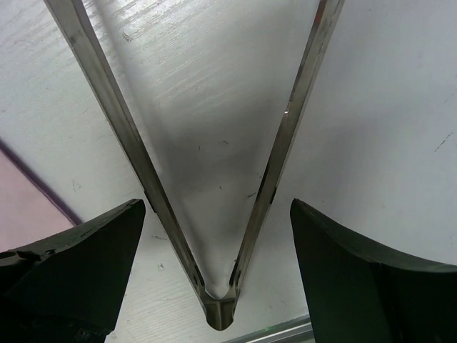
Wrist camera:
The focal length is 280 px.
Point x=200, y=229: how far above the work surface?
~0.000 m
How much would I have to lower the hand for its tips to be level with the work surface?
~0.016 m
